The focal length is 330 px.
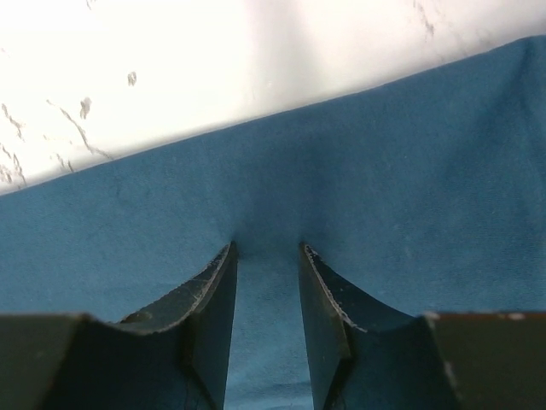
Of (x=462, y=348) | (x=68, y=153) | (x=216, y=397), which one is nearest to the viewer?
(x=462, y=348)

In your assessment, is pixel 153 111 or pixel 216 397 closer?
pixel 216 397

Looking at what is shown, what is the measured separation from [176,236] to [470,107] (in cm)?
13.4

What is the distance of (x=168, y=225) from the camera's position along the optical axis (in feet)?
0.51

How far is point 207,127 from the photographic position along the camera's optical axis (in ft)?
0.47

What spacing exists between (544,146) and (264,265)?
0.397 ft

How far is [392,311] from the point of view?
0.08 m

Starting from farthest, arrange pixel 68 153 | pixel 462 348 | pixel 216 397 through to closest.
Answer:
1. pixel 68 153
2. pixel 216 397
3. pixel 462 348

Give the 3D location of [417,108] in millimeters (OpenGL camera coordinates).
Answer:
(56, 37, -128)

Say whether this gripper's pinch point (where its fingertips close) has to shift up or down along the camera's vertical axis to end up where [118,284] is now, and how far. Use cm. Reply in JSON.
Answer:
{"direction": "down", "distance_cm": 1.9}

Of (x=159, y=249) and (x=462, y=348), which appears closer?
(x=462, y=348)

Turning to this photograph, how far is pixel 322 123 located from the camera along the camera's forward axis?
13.5cm

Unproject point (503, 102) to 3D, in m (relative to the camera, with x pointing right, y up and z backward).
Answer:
(0.087, 0.038, -0.123)

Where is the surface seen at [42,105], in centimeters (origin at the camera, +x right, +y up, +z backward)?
(-10.5, 4.6, -15.1)

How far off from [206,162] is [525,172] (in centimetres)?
12.8

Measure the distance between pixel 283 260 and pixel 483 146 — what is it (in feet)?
0.31

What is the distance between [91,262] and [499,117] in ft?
0.63

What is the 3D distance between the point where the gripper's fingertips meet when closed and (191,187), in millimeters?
45

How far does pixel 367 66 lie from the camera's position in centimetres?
13.1

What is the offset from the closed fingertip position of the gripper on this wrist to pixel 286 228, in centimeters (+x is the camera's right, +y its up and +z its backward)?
(0.8, 1.1, 0.0)

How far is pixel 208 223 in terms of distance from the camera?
0.15 metres

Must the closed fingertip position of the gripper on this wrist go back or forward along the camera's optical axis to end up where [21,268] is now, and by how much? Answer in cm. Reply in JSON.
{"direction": "forward", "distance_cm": 2.3}

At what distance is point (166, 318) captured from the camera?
0.07 metres

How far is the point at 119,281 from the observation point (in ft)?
0.55

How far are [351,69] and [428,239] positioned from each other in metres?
0.08

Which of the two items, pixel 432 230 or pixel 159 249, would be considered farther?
pixel 159 249

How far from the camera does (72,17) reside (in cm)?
14.0
